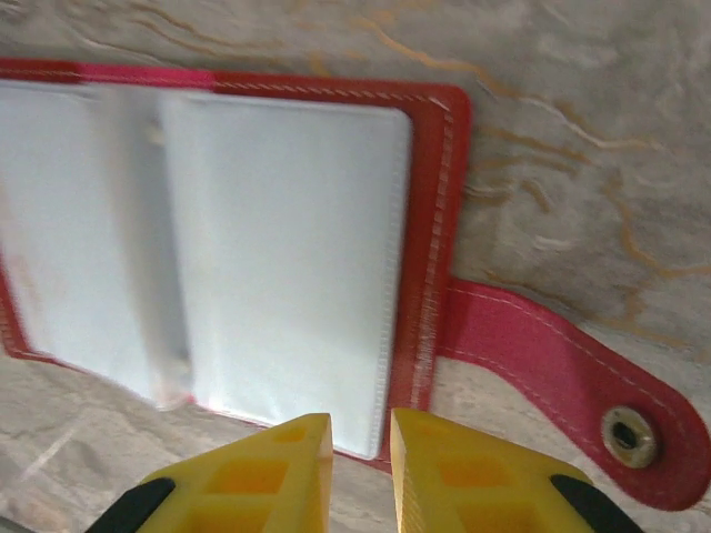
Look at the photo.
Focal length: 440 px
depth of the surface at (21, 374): 18.4 cm.
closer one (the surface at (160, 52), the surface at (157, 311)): The surface at (160, 52).
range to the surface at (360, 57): 9.1 cm.
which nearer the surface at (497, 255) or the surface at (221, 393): The surface at (497, 255).
